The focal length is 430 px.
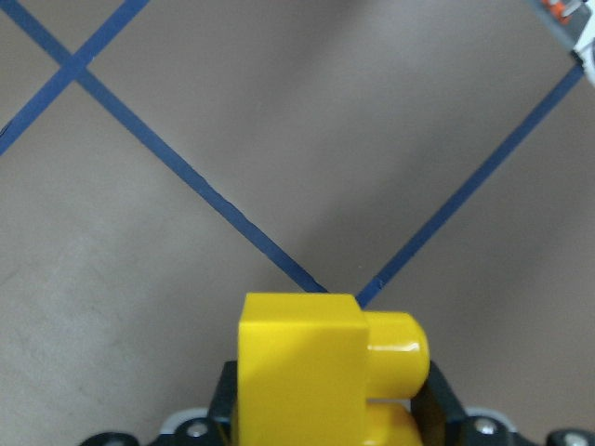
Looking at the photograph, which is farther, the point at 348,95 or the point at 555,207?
the point at 555,207

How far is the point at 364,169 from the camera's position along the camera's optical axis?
0.285 meters

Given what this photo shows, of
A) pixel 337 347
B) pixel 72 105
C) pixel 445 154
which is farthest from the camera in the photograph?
pixel 445 154

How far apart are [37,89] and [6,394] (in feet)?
0.628

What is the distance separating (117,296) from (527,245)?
278 millimetres

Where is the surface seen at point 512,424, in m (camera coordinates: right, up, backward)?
(0.154, -0.145, -0.311)

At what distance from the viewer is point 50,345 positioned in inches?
10.68

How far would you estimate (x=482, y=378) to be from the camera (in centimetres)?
30.6

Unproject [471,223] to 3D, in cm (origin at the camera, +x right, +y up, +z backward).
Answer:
(11.8, 0.1, -29.6)

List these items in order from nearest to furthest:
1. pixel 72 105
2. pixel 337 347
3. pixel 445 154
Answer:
pixel 337 347, pixel 72 105, pixel 445 154

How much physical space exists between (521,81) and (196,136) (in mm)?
221

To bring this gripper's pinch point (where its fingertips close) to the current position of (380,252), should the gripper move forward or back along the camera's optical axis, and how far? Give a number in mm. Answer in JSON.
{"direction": "forward", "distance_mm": 131}

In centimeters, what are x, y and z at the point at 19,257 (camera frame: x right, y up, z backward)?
(-17.3, -2.0, -26.5)

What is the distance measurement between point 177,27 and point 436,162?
0.187 meters

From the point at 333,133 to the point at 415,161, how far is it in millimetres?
58

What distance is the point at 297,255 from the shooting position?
28.5 centimetres

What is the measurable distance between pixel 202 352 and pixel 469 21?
0.281 m

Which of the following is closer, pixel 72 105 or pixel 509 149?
pixel 72 105

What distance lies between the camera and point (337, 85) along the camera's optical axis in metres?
0.279

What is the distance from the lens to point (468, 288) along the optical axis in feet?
0.983

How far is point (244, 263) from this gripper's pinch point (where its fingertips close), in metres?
0.134

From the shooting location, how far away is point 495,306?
0.994 feet

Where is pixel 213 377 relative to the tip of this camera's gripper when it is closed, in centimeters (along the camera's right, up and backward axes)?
(-6.9, -4.3, -12.3)

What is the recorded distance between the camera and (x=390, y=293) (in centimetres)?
29.4

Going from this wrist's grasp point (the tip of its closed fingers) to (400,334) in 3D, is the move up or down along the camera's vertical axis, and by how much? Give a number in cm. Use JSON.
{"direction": "up", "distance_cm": 2.4}

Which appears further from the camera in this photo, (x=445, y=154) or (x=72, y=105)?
(x=445, y=154)

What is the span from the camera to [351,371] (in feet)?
0.403
